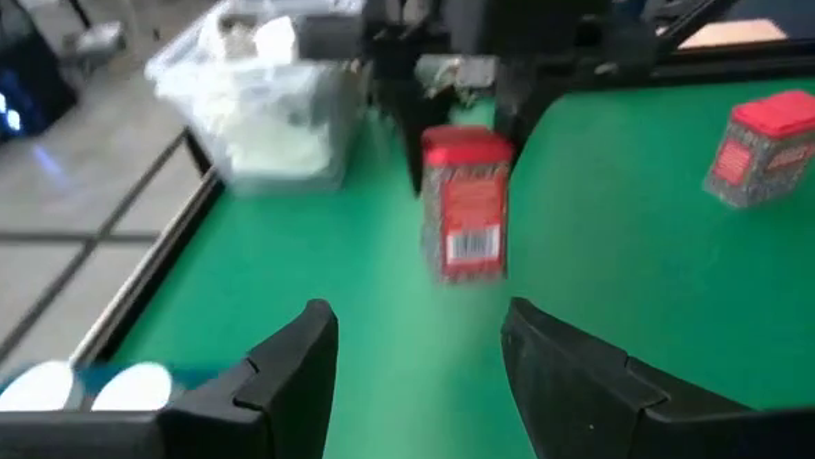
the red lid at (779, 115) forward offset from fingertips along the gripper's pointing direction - 29 centimetres.
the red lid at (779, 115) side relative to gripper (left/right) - Right.
